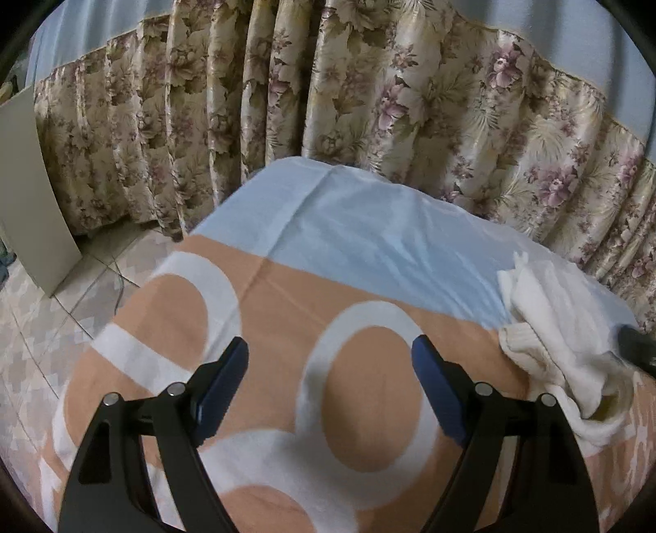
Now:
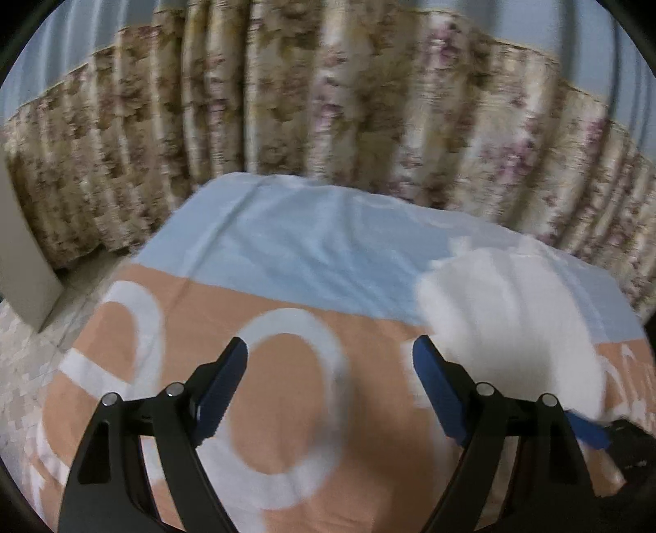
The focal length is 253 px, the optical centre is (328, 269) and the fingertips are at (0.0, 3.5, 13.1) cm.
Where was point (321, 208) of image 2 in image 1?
[395, 205]
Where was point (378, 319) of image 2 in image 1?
[460, 320]
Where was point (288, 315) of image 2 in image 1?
[378, 308]
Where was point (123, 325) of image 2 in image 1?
[186, 303]
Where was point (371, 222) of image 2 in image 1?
[440, 226]
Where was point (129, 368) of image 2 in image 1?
[195, 355]
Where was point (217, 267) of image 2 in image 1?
[299, 250]
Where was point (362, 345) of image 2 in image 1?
[445, 343]
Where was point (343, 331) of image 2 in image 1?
[429, 329]
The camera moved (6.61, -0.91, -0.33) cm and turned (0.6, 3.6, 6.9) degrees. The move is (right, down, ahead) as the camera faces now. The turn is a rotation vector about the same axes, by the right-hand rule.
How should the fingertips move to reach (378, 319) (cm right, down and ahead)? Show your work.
Match in image 1: (460, 320)
Lens distortion: too large to triangulate
Depth ≈ 21.7 cm
Right of the camera ≈ 4.4 cm
Down from the camera ≈ 4.4 cm
From the fingertips = (right, down, depth) − fingertips = (4.4, 4.4, 21.7) − (0.0, 3.5, 13.1) = (4.4, 0.9, 8.6) cm
Between the fingers? no
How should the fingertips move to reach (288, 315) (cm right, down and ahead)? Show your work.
Match in image 1: (378, 308)
Lens distortion: small
Without the rotation = (378, 308) rotated by (-0.6, -3.6, -6.9) degrees = (366, 305)
Parallax in x = 366 − 288 = 78 px
Pixels from centre = 366 − 328 = 38 px
Depth = (focal length × move right − pixels from centre × move ahead) / parallax = (253 × 6.61 − 38 × (-0.33)) / 78 = (1672.33 − (-12.54)) / 78 = 1684.87 / 78 = 21.6 cm
Right of the camera = (x − centre x) × depth / focal length = (288 − 328) × 21.6 / 253 = -3.4 cm
Down from the camera = (y − centre y) × depth / focal length = (315 − 269) × 21.6 / 253 = 3.9 cm
From the fingertips = (right, down, depth) − fingertips = (-3.4, 3.9, 21.6) − (0.0, 3.5, 13.1) = (-3.4, 0.4, 8.5) cm
Between the fingers? no
